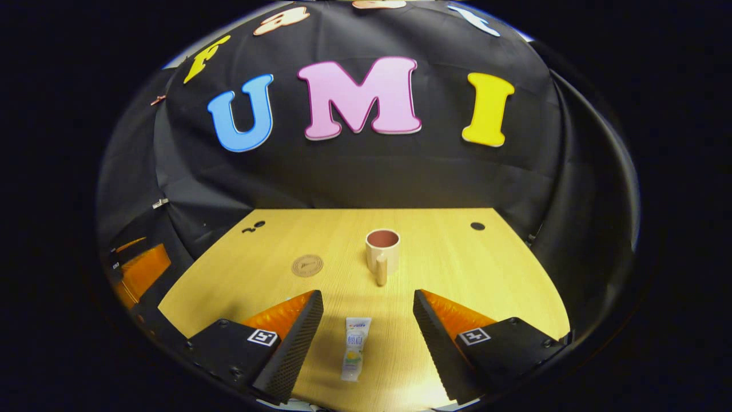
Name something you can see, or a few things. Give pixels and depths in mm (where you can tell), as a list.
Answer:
- cup [382,248]
- desktop [457,263]: 406 mm
- white toothpaste tube [355,348]: 228 mm
- coaster [307,265]: 467 mm

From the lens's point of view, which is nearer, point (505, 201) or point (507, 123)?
point (507, 123)

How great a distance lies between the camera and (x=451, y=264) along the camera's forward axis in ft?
1.333

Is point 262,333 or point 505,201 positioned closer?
point 262,333

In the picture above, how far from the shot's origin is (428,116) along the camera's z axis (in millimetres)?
467

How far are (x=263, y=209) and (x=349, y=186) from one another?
54.6 cm

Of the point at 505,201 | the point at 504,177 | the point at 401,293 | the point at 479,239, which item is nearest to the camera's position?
the point at 401,293

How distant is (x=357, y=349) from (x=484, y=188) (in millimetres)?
689

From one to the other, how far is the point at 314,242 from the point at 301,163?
0.318m

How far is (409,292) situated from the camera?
34.9 cm

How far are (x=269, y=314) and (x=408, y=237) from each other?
0.490 metres

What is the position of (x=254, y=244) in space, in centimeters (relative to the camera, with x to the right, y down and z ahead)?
(-42.0, 14.0, 58.4)

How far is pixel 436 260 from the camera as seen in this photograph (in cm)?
43.2

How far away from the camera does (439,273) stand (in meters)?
0.386

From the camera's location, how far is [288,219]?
747mm

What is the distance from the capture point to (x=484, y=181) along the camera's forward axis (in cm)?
57.3

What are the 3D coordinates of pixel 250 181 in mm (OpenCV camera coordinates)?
(-515, -150, 690)

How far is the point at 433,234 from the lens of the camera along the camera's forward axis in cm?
53.8
